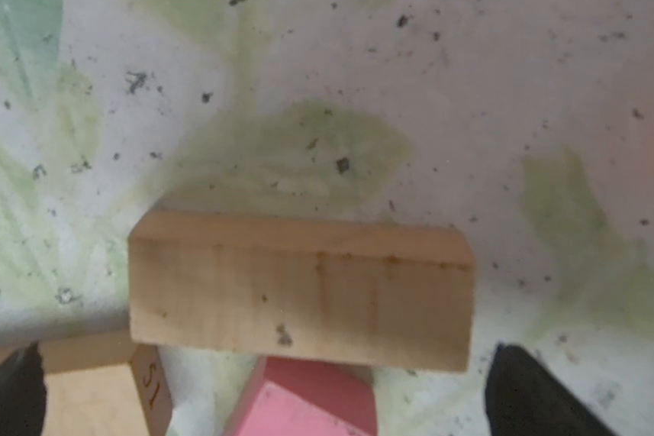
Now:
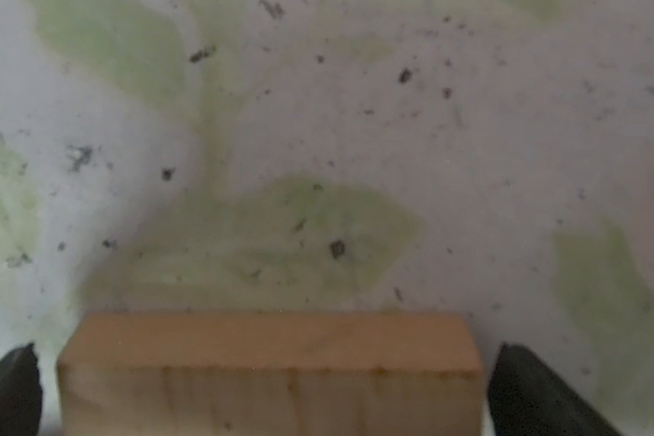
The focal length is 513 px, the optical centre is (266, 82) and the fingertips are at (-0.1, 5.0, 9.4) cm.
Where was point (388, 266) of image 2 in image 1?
[384, 181]
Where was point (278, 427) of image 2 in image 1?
[305, 302]
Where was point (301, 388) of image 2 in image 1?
[326, 269]
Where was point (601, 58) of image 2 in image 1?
[562, 11]
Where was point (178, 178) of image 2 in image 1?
[214, 101]
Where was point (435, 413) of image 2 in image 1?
[434, 296]
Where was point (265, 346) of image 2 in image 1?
[296, 237]
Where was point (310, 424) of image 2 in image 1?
[331, 300]
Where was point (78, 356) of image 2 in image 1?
[143, 233]
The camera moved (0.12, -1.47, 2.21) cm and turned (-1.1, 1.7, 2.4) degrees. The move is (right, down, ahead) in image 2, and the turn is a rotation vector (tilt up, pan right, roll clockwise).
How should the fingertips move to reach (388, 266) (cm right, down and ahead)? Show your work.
Match in image 1: (384, 181)
Lens distortion: small
With the camera's turn undone = (384, 181) rotated by (1.1, -1.7, -2.4) degrees = (371, 166)
Parallax in y = 166 - 266 = -100 px
Pixels from centre = 166 - 82 = 84 px
Depth = (focal length * move down - pixels from centre * move ahead) / parallax = (513 * (-1.47) - 84 * 2.21) / (-100) = (-754.11 - 185.64) / (-100) = -939.75 / (-100) = 9.4 cm
Right of the camera ≈ 2.2 cm
Down from the camera ≈ 3.2 cm
Offset = (right, down, depth) - fingertips = (2.2, 3.2, 9.4) - (-0.1, 5.0, 9.4) = (2.3, -1.8, 0.0) cm
Between the fingers? maybe
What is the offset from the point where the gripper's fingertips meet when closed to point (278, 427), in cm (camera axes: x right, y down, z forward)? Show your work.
Match in image 1: (305, 302)
Lens distortion: small
With the camera's turn undone = (305, 302) rotated by (1.1, -1.7, -2.4) degrees = (298, 289)
Parallax in y = 289 - 427 = -138 px
Pixels from centre = 289 - 82 = 207 px
Depth = (focal length * move down - pixels from centre * move ahead) / parallax = (513 * (-1.47) - 207 * 2.21) / (-138) = (-754.11 - 457.47) / (-138) = -1211.58 / (-138) = 8.8 cm
Right of the camera ≈ 0.2 cm
Down from the camera ≈ 5.5 cm
Offset = (right, down, depth) - fingertips = (0.2, 5.5, 8.8) - (-0.1, 5.0, 9.4) = (0.3, 0.5, -0.6) cm
Between the fingers? yes
